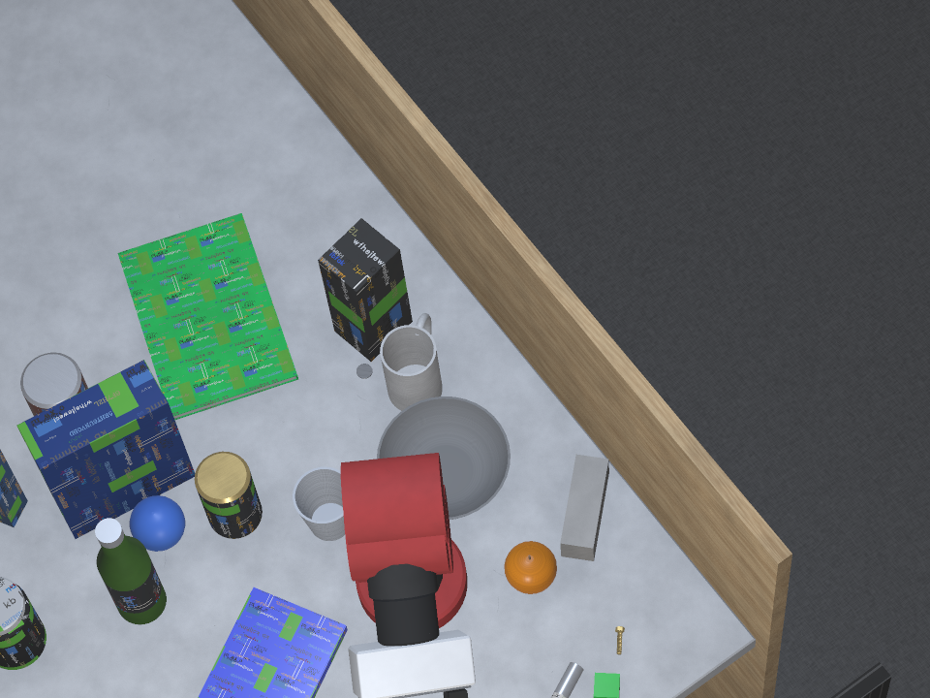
Question: Distance of the book at (207, 316) relative to the box at (108, 448) (m)? Format: JSON
Answer: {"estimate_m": 0.32}

Question: Tell me how far into the scene the book at (207, 316) sits, measured from the camera. (Unit: m) Format: JSON
Answer: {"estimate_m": 3.53}

Question: How far do you reckon point (602, 688) is from the can at (229, 494) (m)? Format: JSON
Answer: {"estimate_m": 0.49}

Question: distance camera the box at (108, 448)
(Unit: m) Format: JSON
Answer: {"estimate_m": 3.27}

Question: Length of the straight line joining the block at (584, 507) and point (527, 470) (m)? Format: JSON
Answer: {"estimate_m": 0.11}

